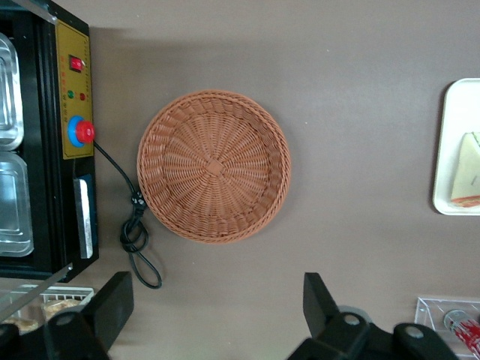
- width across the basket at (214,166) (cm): 29
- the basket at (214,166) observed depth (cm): 59
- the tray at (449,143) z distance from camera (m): 0.57
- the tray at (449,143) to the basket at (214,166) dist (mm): 468
